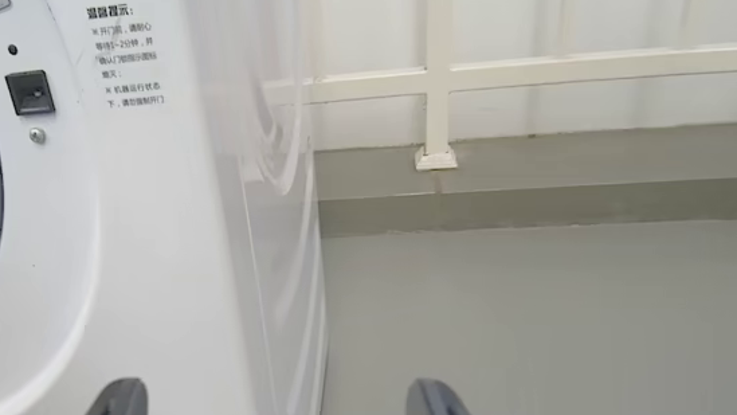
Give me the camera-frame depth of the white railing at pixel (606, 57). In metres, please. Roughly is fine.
~1.17 metres
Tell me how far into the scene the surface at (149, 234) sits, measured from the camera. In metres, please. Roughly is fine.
~0.35 metres
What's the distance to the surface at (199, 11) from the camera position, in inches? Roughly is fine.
~13 inches
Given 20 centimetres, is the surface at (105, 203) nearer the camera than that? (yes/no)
No
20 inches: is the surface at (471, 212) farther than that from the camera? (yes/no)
Yes
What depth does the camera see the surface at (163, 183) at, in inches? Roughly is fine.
~13 inches
